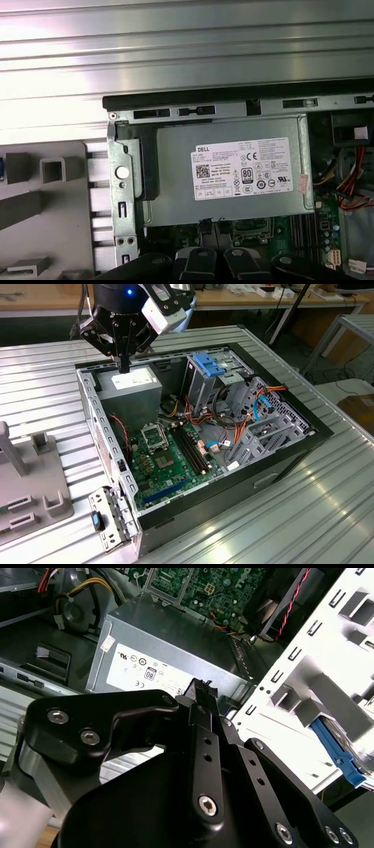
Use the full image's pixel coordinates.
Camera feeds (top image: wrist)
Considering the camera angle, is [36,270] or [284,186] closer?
[284,186]

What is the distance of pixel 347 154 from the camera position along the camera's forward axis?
354mm

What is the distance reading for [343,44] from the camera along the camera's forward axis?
37.1cm

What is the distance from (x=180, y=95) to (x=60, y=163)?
22.2 cm

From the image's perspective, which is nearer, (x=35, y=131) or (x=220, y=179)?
(x=220, y=179)

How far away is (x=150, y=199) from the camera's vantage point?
0.680 ft

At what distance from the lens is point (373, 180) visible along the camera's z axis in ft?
1.140

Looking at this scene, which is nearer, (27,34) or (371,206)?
(371,206)

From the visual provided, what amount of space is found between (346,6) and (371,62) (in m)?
0.086

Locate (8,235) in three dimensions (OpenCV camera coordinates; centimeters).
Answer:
(-23.3, 12.5, 37.0)

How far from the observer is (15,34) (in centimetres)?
38.0

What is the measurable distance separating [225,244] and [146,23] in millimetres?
325

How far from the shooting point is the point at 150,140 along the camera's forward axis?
0.209m

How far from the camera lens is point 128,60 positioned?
1.236 feet

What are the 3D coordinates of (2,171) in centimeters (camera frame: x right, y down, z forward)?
(-21.7, 3.6, 33.2)

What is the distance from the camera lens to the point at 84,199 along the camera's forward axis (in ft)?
1.214

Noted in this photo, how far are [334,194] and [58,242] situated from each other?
35.6cm
